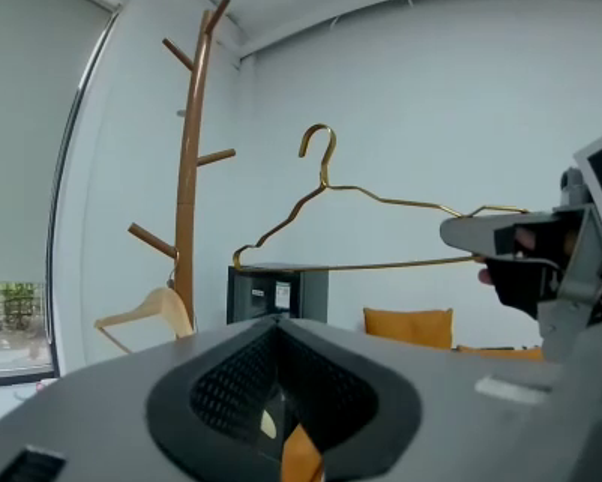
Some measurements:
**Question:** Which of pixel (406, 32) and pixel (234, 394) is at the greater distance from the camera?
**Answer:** Pixel (406, 32).

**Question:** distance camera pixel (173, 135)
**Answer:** Around 107.2cm.

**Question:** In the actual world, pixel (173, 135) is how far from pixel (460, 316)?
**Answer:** Around 177.9cm.

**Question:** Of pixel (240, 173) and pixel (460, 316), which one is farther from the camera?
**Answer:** Pixel (240, 173).

